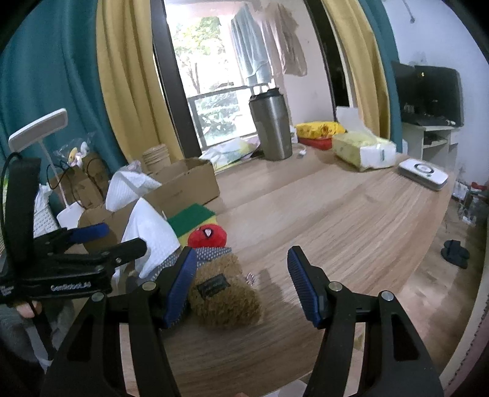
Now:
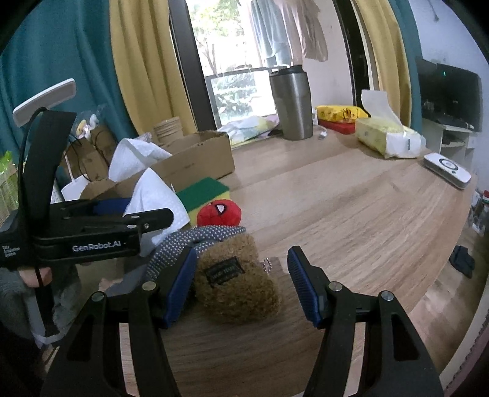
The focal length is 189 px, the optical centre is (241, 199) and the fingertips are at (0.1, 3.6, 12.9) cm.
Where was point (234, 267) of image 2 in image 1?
[221, 281]
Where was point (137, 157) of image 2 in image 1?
[130, 188]
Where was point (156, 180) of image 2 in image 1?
[148, 209]
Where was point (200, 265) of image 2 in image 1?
[193, 282]
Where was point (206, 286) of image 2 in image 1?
[199, 299]
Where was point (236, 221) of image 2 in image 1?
[222, 243]
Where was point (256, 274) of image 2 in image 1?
[240, 287]
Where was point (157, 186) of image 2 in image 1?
[150, 214]
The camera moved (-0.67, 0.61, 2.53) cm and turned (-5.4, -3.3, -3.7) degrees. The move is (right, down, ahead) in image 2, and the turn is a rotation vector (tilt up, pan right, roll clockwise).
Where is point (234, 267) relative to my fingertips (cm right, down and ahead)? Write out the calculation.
In image 1: (221, 281)
Lens distortion: small
Corrected for the turn = (221, 281) rotated by (5.4, 3.3, 3.7) degrees = (228, 259)
Disparity in y = 259 − 267 = -8 px, too small to triangulate
Estimated depth ≈ 11.9 cm
Right of the camera ≈ -0.5 cm
Down from the camera ≈ 4.5 cm
From the fingertips = (right, down, depth) − fingertips = (-0.5, 4.5, 11.9) − (0.1, 3.6, 12.9) = (-0.6, 0.9, -1.0) cm
Is that point where the fingertips would close? yes
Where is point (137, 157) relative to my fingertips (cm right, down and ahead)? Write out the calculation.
In image 1: (130, 188)
Lens distortion: too large to triangulate
Estimated depth ≈ 21.8 cm
Right of the camera ≈ -13.8 cm
Down from the camera ≈ -5.5 cm
From the fingertips = (right, down, depth) − fingertips = (-13.8, -5.5, 21.8) − (0.1, 3.6, 12.9) = (-13.9, -9.1, 8.9) cm
Is that point where the fingertips would close? no
